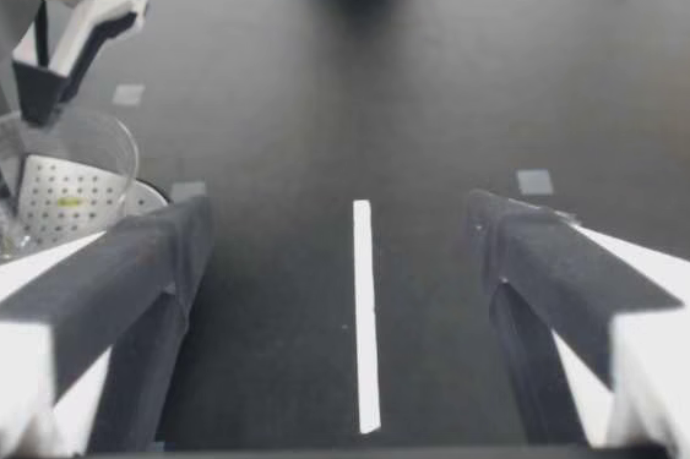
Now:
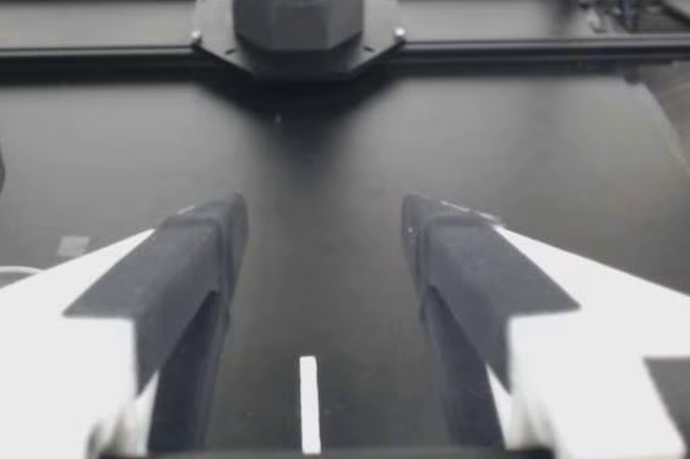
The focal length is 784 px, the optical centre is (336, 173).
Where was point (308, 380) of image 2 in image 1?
[361, 223]
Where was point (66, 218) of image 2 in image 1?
[120, 67]
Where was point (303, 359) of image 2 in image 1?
[357, 203]
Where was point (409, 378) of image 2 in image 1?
[465, 225]
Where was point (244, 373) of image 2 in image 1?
[297, 218]
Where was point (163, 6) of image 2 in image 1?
out of view
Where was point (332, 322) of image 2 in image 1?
[387, 169]
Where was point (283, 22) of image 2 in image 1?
out of view
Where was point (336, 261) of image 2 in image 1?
[392, 110]
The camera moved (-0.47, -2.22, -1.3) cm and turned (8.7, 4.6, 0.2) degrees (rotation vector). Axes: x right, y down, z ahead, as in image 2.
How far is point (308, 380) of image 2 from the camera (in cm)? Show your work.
Match in image 1: (361, 223)
Lens distortion: small
Without the rotation = (361, 223) rotated by (-8.7, -4.6, -0.2) degrees = (298, 345)
Disparity in y = 345 - 380 = -35 px
Pixels from centre = 345 - 173 = 172 px
Depth = (focal length · move down - pixels from centre · move ahead) / disparity = (784 · (-2.22) - 172 · (-1.3)) / (-35) = (-1740.48 - (-223.6)) / (-35) = -1516.88 / (-35) = 43.3 cm
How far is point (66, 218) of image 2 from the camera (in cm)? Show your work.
Match in image 1: (120, 67)
Lens distortion: small
Without the rotation = (120, 67) rotated by (-8.7, -4.6, -0.2) degrees = (53, 186)
Disparity in y = 186 - 218 = -32 px
Pixels from centre = 186 - 173 = 13 px
Depth = (focal length · move down - pixels from centre · move ahead) / disparity = (784 · (-2.22) - 13 · (-1.3)) / (-32) = (-1740.48 - (-16.9)) / (-32) = -1723.58 / (-32) = 53.9 cm
